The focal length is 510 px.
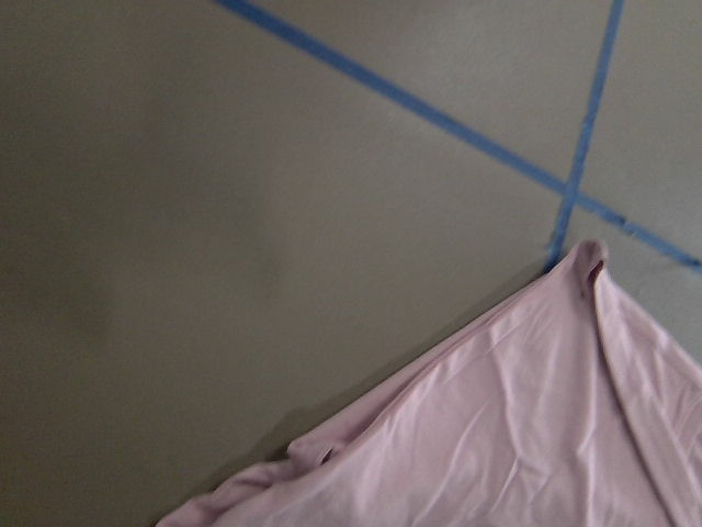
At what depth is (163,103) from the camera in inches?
9.59

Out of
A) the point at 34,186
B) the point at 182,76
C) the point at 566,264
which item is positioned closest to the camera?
the point at 34,186

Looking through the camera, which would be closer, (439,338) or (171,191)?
(171,191)

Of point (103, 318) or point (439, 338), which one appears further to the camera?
point (439, 338)

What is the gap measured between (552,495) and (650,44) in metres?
0.322

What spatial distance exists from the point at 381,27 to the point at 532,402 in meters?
0.240

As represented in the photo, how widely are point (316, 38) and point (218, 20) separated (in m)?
0.051

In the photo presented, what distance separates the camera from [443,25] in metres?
0.303

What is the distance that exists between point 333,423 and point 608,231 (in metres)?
0.225

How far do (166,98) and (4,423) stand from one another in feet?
0.528

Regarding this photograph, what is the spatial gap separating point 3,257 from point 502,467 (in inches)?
11.19

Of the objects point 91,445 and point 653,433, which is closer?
point 91,445

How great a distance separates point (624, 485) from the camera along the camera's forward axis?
341 millimetres

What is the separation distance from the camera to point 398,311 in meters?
0.285

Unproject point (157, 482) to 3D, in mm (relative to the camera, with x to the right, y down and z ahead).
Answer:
(-90, 101, 237)

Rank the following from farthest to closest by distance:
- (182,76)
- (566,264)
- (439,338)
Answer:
(566,264) > (439,338) > (182,76)

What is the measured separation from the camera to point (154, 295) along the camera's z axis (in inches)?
9.44

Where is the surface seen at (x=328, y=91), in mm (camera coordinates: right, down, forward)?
(-12, -94, 274)

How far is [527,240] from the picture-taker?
319 mm

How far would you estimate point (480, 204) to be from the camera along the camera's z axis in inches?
12.11

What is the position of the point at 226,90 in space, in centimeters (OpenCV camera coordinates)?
(-6.2, -8.8, 25.4)

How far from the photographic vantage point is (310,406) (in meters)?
0.265

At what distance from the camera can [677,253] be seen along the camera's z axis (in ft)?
1.208
